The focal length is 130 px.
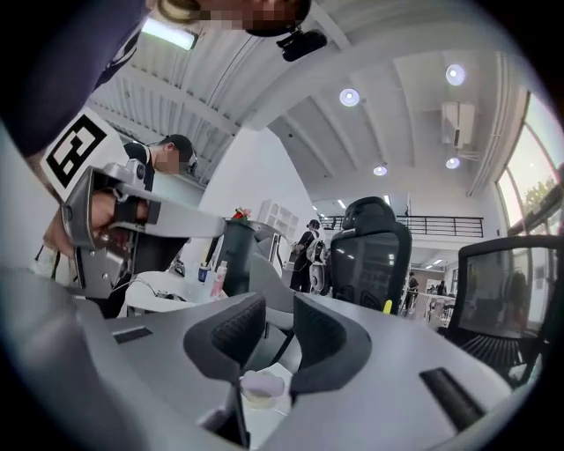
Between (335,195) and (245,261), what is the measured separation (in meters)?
6.309

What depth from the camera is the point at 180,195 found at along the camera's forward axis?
3.241 meters

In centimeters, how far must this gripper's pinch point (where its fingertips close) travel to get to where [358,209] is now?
61.3

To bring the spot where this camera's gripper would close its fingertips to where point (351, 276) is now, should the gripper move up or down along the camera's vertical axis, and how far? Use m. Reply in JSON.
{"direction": "down", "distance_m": 0.187}

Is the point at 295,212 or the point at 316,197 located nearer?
the point at 295,212

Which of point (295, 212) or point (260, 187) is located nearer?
point (260, 187)

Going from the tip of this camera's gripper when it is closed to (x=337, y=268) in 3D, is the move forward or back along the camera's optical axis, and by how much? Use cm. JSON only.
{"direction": "forward", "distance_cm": 59.5}

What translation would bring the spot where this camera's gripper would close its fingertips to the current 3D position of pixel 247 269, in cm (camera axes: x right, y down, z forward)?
(-26.5, 29.7, 95.0)

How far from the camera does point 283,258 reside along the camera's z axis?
1.421m

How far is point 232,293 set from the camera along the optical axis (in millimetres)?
994

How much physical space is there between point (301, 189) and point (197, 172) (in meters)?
3.020

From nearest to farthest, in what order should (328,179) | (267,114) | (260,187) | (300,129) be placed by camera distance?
(267,114), (260,187), (300,129), (328,179)

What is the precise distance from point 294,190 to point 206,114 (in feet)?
7.926

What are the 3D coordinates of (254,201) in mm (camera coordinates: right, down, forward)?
(-501, -512, 2520)

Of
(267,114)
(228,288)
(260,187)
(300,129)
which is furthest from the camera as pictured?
(300,129)

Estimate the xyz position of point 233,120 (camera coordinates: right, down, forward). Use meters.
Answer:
(-0.731, -1.673, 1.677)

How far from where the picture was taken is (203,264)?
0.888 m

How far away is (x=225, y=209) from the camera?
1379mm

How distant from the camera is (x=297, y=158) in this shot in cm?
584.1

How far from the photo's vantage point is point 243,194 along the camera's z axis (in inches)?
92.64

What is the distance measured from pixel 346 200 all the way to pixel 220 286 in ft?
22.387

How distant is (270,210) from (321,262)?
53.46 inches

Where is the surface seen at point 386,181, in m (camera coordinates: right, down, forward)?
(4.497, -1.982, 4.598)

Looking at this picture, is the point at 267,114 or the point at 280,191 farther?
the point at 280,191

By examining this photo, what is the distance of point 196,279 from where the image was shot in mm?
842

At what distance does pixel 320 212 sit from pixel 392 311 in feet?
23.792

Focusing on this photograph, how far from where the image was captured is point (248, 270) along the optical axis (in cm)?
105.8
